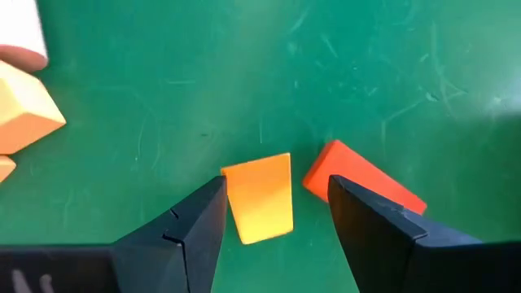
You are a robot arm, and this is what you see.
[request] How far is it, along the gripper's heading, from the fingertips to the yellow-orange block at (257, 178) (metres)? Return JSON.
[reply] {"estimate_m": 0.012}
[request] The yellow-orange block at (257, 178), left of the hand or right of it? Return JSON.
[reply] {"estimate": "left"}
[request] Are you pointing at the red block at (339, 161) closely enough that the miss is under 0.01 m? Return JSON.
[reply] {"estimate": false}
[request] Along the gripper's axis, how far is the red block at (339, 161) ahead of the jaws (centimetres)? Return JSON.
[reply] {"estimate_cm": 2.4}
